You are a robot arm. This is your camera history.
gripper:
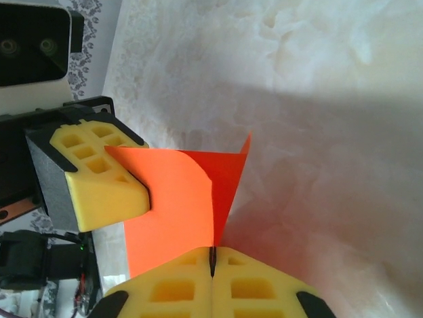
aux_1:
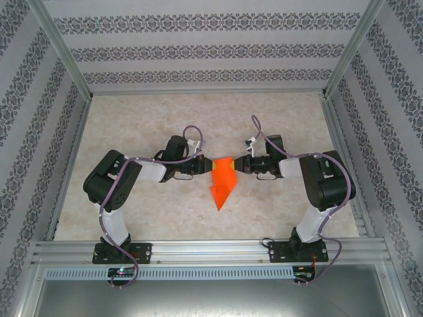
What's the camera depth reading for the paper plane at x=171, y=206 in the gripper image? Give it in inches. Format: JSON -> {"answer_in": 5.1}
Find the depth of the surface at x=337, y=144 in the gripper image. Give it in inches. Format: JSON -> {"answer_in": 4.4}
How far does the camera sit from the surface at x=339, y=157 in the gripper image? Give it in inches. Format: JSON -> {"answer_in": 4.4}
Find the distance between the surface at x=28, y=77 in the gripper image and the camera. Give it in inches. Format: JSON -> {"answer_in": 5.7}
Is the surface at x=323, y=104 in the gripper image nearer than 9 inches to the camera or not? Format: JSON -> {"answer": true}
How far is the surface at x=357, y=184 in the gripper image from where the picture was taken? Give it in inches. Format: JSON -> {"answer_in": 4.1}
